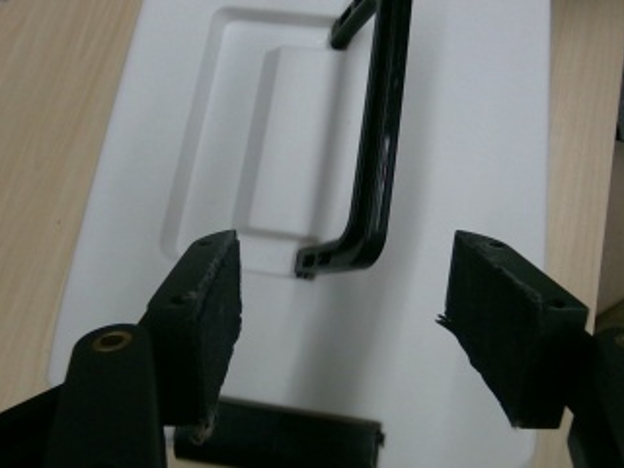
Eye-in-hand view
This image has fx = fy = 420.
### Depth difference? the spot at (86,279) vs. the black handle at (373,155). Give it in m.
Something like 0.039m.

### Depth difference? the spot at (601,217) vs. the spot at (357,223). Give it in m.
Something like 0.184m.

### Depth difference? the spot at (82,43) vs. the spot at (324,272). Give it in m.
Something like 0.209m.

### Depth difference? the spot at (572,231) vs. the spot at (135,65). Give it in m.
Something like 0.123m.

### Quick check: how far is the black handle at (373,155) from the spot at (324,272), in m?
They're about 0.043m apart.

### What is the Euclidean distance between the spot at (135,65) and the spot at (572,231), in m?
They're about 0.297m apart.

